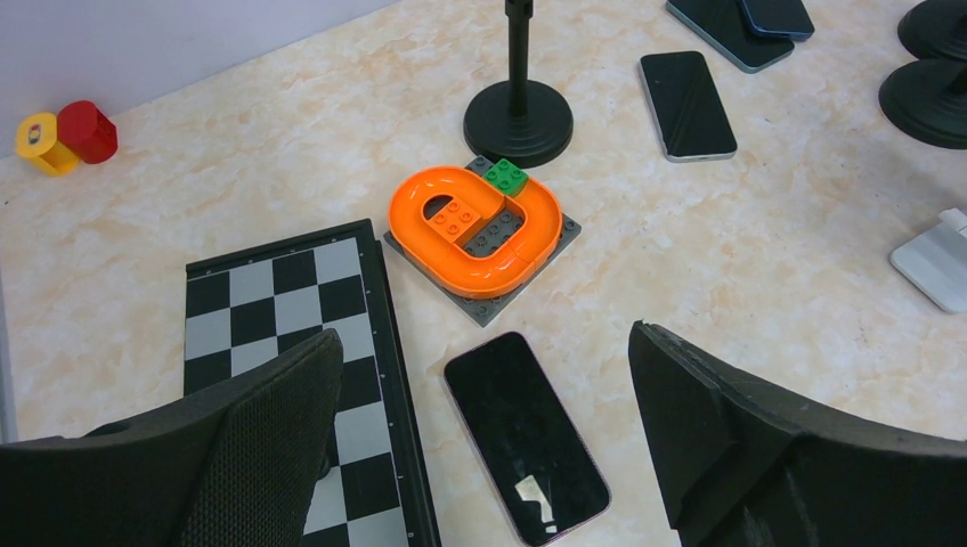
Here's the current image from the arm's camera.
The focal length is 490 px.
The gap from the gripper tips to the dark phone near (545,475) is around 239 millimeters.
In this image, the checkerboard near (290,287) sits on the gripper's left.
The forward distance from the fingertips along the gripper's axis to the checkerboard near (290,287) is 165 millimeters.
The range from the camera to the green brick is 448 millimeters.
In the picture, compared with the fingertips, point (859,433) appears lower.
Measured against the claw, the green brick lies right.
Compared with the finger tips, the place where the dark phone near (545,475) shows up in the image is lower.
